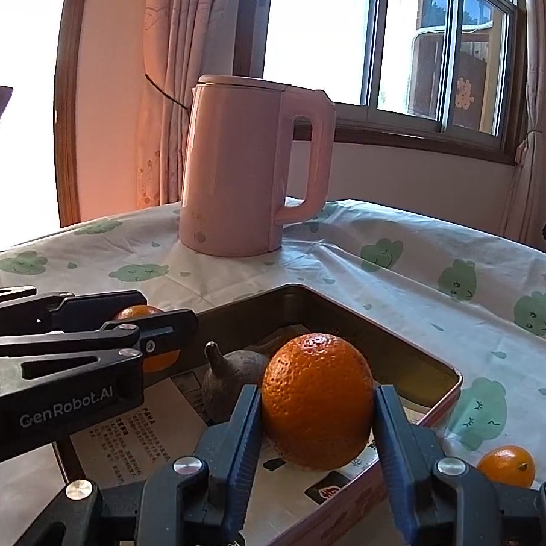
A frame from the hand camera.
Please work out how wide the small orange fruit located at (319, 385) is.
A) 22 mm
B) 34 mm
B
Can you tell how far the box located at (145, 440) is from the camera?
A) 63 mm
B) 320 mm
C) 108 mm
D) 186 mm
D
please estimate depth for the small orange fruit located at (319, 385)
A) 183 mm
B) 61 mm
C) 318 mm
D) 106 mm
D
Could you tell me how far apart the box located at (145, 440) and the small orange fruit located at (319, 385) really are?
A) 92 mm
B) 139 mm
B
